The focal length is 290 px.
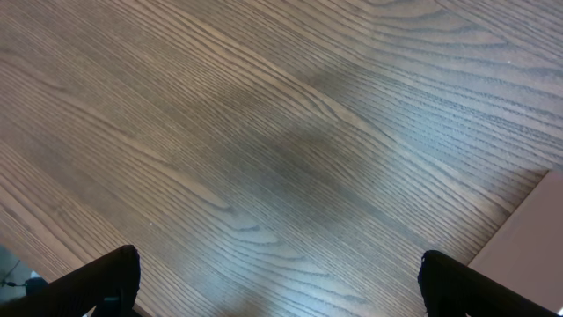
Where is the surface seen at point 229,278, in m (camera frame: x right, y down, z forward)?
(-0.065, 0.144, 0.344)

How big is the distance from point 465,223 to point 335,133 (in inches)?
6.13

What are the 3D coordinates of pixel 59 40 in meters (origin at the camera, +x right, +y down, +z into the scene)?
(-0.289, -0.155, 0.366)

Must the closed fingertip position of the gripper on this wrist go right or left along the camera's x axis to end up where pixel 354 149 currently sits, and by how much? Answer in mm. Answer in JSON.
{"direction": "right", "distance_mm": 75}

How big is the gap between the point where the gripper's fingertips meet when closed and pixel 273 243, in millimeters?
240

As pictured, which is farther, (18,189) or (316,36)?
(18,189)

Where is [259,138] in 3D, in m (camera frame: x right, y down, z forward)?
(-0.025, -0.023, 0.318)

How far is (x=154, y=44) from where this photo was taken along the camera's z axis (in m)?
0.34

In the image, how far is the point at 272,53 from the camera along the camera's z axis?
0.31 metres

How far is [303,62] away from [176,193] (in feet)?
0.70

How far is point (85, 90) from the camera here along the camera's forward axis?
364mm

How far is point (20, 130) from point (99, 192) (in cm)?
15.0

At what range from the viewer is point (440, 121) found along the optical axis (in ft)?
0.91

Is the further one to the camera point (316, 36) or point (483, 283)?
point (316, 36)

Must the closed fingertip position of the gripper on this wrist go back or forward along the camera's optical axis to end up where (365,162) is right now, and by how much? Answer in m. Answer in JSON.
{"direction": "forward", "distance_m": 0.200}

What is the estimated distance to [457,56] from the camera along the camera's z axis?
0.27m

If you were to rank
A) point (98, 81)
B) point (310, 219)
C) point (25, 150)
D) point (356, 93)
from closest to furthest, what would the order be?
point (356, 93) → point (310, 219) → point (98, 81) → point (25, 150)

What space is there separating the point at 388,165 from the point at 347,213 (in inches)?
2.62

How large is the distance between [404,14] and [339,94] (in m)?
0.10

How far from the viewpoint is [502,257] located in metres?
0.24

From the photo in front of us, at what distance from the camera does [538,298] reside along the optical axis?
19.3 cm

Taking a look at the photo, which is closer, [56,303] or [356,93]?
[56,303]

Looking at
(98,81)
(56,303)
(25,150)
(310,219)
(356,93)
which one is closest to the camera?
(56,303)

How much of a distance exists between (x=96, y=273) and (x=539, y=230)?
0.30 meters

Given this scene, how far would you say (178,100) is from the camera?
0.34m

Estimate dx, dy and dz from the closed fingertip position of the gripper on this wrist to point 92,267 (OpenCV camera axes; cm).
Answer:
(-4.9, -0.5, -2.1)

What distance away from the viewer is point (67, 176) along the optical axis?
38.4cm
